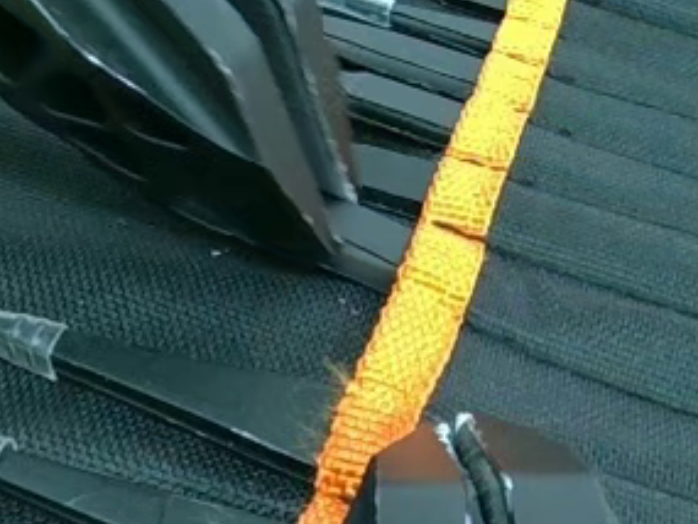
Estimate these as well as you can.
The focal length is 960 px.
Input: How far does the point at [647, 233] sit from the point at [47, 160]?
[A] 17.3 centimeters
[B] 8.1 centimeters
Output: B
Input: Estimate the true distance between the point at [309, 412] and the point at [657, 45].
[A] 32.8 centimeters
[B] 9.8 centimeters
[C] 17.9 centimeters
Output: B
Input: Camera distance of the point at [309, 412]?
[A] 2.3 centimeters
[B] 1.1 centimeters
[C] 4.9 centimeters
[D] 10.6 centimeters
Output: D
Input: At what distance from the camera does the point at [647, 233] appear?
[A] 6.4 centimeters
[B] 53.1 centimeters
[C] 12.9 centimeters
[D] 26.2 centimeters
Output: C
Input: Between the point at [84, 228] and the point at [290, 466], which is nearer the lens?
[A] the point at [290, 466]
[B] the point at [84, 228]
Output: A
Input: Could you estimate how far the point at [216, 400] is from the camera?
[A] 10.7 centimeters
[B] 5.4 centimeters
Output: A
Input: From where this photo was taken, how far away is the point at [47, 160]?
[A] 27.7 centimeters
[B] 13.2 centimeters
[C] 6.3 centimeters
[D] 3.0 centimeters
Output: B
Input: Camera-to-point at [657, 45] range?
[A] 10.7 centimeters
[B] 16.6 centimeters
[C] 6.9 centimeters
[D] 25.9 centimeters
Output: B
